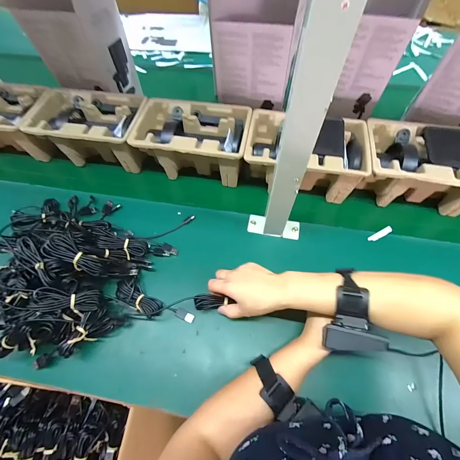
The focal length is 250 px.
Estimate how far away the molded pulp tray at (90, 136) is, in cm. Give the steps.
Opposite edges: (19, 128), (146, 99)
True size ≈ 29.0 cm
Size in the image = √((146 - 19)² + (128 - 99)²) = 130 px
Distance = focal length · true size / size in the image = 250 · 29.0 / 130 = 55.8 cm
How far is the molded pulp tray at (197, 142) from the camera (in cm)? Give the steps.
Opposite edges: (127, 138), (244, 152)
True size ≈ 25.2 cm
Size in the image = √((244 - 127)² + (152 - 138)²) = 118 px
Distance = focal length · true size / size in the image = 250 · 25.2 / 118 = 53.4 cm
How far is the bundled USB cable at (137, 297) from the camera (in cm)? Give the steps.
Opposite edges: (120, 280), (156, 316)
True size ≈ 8.7 cm
Size in the image = √((156 - 120)² + (316 - 280)²) = 51 px
Distance = focal length · true size / size in the image = 250 · 8.7 / 51 = 42.6 cm
